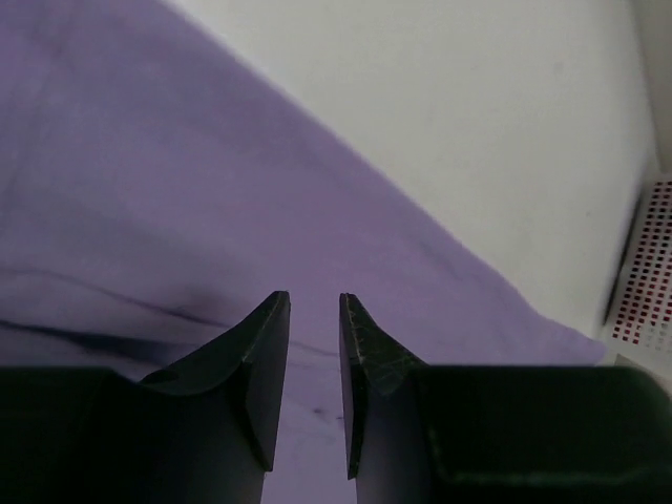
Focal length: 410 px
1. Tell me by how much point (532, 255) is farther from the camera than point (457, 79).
That's about 13.2 cm.
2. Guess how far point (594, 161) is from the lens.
Estimated at 47.1 cm.
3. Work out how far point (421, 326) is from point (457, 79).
About 17.1 cm.
